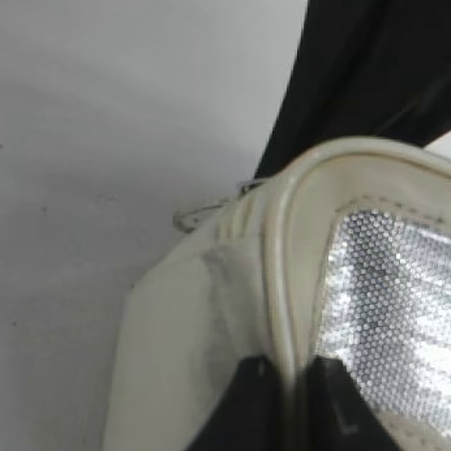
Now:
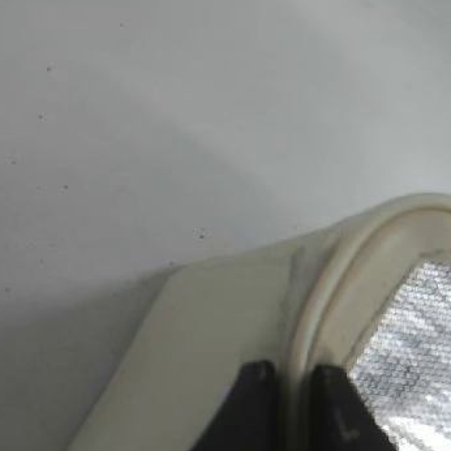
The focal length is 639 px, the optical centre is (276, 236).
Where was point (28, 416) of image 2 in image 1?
[55, 450]
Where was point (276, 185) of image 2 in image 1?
[242, 149]
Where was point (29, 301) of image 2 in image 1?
[22, 341]
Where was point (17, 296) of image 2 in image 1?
[9, 339]
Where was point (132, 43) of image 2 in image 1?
[47, 50]
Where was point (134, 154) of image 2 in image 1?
[84, 163]
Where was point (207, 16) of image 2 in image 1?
out of view
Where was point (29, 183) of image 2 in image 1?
out of view
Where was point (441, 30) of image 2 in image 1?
out of view
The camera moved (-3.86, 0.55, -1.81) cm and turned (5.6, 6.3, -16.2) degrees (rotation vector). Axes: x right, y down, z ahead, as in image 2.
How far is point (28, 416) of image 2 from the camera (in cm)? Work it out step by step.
In image 1: (55, 450)
Lens distortion: small
With the camera's turn undone = (55, 450) rotated by (-5.6, -6.3, 16.2) degrees = (-102, 446)
Parallax in x = -102 − 28 = -130 px
Pixels from centre = -102 − 276 = -378 px
Depth = (focal length × move right − pixels from centre × move ahead) / parallax = (639 × (-3.86) − (-378) × (-1.81)) / (-130) = (-2466.54 − 684.18) / (-130) = -3150.72 / (-130) = 24.2 cm
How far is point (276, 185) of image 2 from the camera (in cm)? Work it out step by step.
In image 1: (242, 149)
Lens distortion: small
With the camera's turn undone = (242, 149) rotated by (-5.6, -6.3, 16.2) degrees = (189, 195)
Parallax in x = 189 − 276 = -87 px
Pixels from centre = 189 − 276 = -87 px
Depth = (focal length × move right − pixels from centre × move ahead) / parallax = (639 × (-3.86) − (-87) × (-1.81)) / (-87) = (-2466.54 − 157.47) / (-87) = -2624.01 / (-87) = 30.2 cm
